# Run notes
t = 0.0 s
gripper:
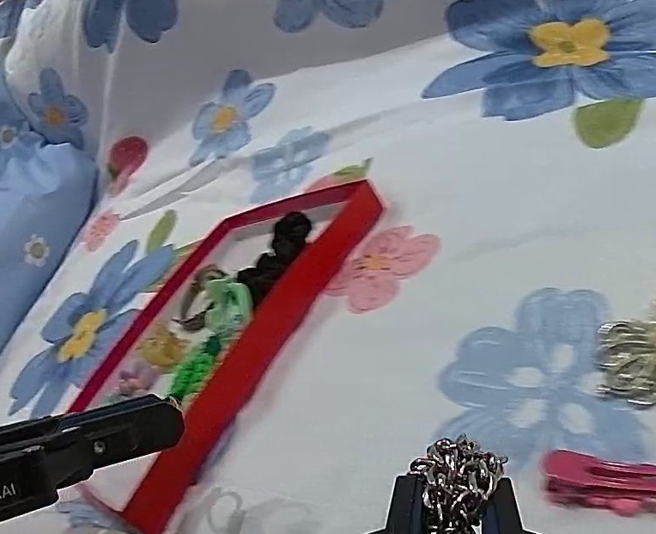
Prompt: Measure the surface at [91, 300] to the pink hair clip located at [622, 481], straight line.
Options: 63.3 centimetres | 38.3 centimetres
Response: 63.3 centimetres

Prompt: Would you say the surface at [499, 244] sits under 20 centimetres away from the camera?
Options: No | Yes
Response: No

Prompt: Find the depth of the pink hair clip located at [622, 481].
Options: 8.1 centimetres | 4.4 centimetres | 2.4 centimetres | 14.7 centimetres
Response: 14.7 centimetres

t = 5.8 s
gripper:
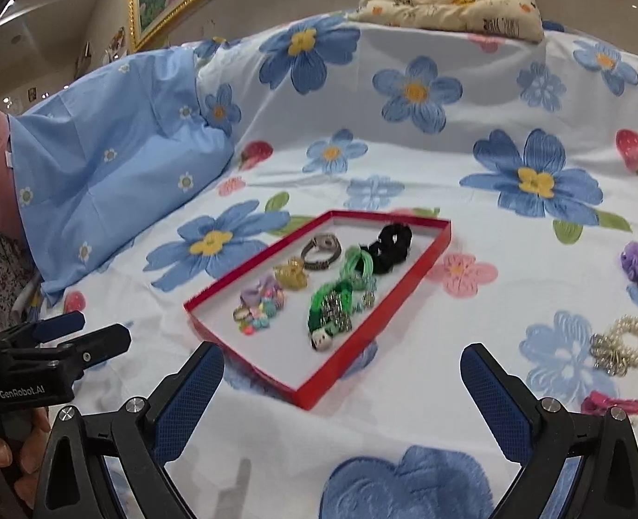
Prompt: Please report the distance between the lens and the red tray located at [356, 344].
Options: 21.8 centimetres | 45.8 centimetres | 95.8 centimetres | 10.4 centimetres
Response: 21.8 centimetres

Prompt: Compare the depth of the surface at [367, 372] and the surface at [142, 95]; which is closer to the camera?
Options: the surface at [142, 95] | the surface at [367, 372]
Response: the surface at [367, 372]

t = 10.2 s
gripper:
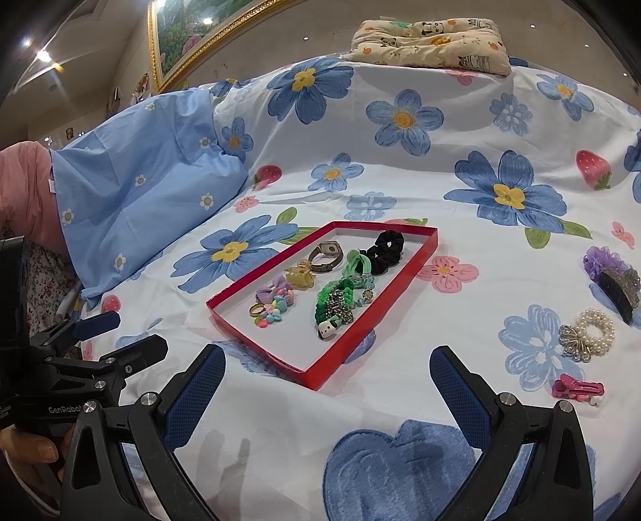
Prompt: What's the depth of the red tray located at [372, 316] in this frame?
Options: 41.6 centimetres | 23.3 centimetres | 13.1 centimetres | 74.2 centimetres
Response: 23.3 centimetres

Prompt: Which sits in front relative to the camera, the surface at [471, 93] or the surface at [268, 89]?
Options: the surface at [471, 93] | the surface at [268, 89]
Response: the surface at [471, 93]

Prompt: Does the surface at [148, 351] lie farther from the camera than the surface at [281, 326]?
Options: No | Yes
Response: No

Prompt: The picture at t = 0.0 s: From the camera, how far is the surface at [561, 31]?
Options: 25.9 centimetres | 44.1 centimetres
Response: 44.1 centimetres

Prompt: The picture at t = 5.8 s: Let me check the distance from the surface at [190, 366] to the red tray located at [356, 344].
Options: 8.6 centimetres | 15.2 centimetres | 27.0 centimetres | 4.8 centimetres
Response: 15.2 centimetres

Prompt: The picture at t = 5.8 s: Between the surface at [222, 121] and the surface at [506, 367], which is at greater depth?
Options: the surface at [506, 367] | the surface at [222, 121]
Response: the surface at [222, 121]

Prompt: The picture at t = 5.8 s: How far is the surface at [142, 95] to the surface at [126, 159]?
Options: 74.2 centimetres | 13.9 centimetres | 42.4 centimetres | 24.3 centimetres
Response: 24.3 centimetres

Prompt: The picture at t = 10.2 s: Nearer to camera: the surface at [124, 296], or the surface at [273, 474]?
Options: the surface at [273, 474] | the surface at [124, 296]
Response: the surface at [273, 474]

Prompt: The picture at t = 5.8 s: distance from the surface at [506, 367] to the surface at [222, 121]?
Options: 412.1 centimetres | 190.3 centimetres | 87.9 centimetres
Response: 87.9 centimetres

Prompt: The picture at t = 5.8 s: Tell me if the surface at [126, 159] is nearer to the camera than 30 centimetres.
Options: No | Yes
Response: No

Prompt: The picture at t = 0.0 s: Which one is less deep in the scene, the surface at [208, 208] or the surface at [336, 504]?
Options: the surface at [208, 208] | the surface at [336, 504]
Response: the surface at [336, 504]

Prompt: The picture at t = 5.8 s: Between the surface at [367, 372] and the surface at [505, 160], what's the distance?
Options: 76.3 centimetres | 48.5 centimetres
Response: 48.5 centimetres

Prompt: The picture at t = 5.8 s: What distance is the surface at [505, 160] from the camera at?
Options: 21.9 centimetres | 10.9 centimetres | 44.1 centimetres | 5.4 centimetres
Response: 44.1 centimetres

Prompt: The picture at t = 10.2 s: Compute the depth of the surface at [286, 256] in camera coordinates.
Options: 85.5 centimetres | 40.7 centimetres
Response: 40.7 centimetres

